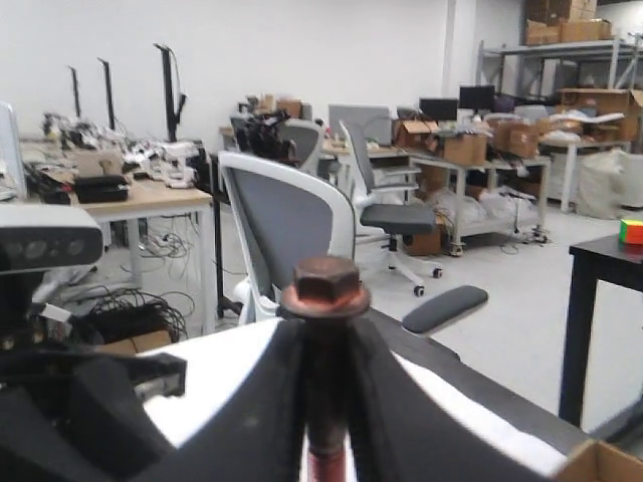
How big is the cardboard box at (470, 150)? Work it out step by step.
Physical size: about 28.9 cm
Opposite edges: (444, 150), (485, 150)
Apparent size = 485 - 444 = 41 px
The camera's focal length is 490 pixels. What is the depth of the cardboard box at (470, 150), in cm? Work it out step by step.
Depth = focal length * physical size / apparent size = 490 * 28.9 / 41 = 345.4 cm
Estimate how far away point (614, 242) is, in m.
1.40
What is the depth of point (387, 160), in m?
3.88
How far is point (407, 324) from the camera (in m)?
1.10
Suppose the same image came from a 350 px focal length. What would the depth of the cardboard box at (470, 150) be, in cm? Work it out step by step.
Depth = focal length * physical size / apparent size = 350 * 28.9 / 41 = 246.7 cm
